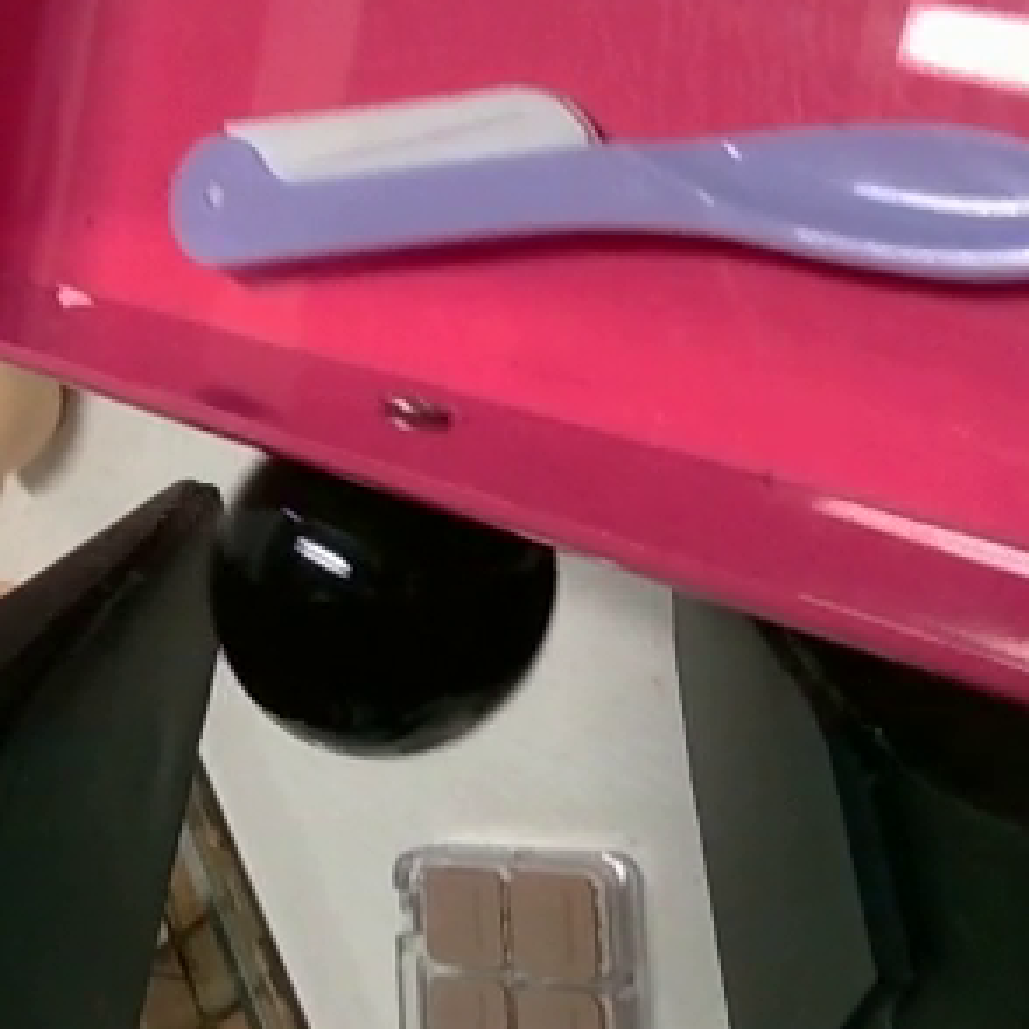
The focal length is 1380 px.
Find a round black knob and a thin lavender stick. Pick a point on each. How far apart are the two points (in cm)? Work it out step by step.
Round black knob: at (383, 600), depth ~ 12.8 cm
Thin lavender stick: at (663, 190), depth ~ 12.8 cm
Gap across the image ~ 4.6 cm
Depth gap = 12.8 - 12.8 = 0.0 cm
Total distance = sqrt(gap across the image**2 + depth gap**2) = sqrt(4.6**2 + 0.0**2) = 4.6 cm
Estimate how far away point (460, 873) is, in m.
0.27
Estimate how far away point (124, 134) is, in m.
0.17
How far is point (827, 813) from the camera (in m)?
0.08
